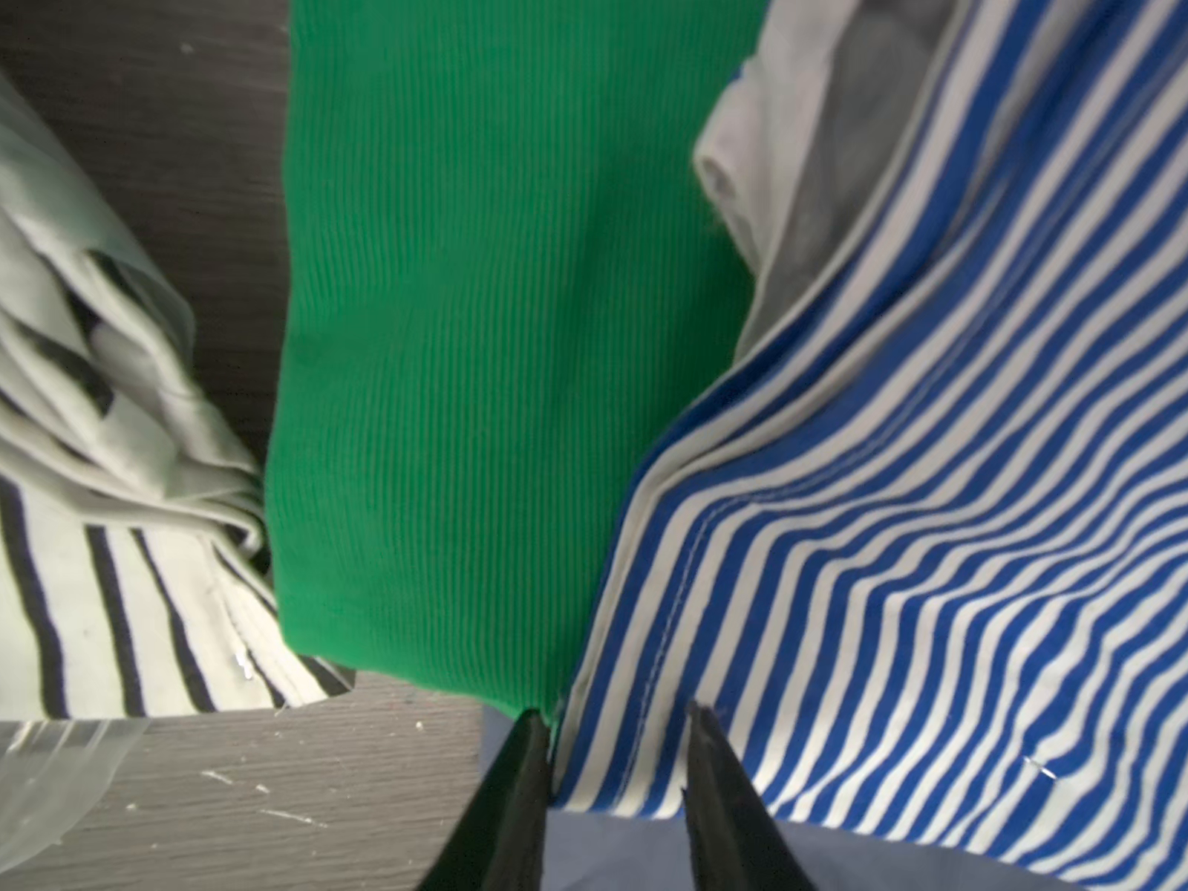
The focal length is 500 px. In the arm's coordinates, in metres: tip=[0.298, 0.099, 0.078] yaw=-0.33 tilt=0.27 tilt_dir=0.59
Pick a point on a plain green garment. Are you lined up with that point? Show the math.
Plain green garment: at (522, 286)
Where the gripper would land: (641, 732)
Offset right in the image: about -0.020 m
Offset up in the image: about 0.077 m
Image right, in the arm's axes = (cos(yaw), sin(yaw)) = (cos(-0.33), sin(-0.33)) = (0.946, -0.324)
Image up, in the arm's axes = (-sin(yaw), cos(yaw)) = (0.324, 0.946)
Move = offset right * image right + offset up * image up = -0.020 * (0.946, -0.324) + 0.077 * (0.324, 0.946) = (0.006, 0.079) m
Goal = tip + move = (0.298, 0.099) + (0.006, 0.079) = (0.304, 0.178) m
Length of the move = sqrt(0.006^2 + 0.079^2) = 0.079 m
Lined up (within 0.02 m)? 0.079 >= 0.02, so no
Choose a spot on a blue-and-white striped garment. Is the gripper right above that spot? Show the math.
Blue-and-white striped garment: at (992, 546)
Where the gripper would land: (641, 732)
Offset right in the image: about 0.072 m
Offset up in the image: about 0.029 m
Image right, in the arm's axes = (cos(yaw), sin(yaw)) = (cos(-0.33), sin(-0.33)) = (0.946, -0.324)
Image up, in the arm's axes = (-sin(yaw), cos(yaw)) = (0.324, 0.946)
Move = offset right * image right + offset up * image up = 0.072 * (0.946, -0.324) + 0.029 * (0.324, 0.946) = (0.078, 0.004) m
Goal = tip + move = (0.298, 0.099) + (0.078, 0.004) = (0.376, 0.103) m
Length of the move = sqrt(0.078^2 + 0.004^2) = 0.078 m
Lined up (within 0.02 m)? 0.078 >= 0.02, so no
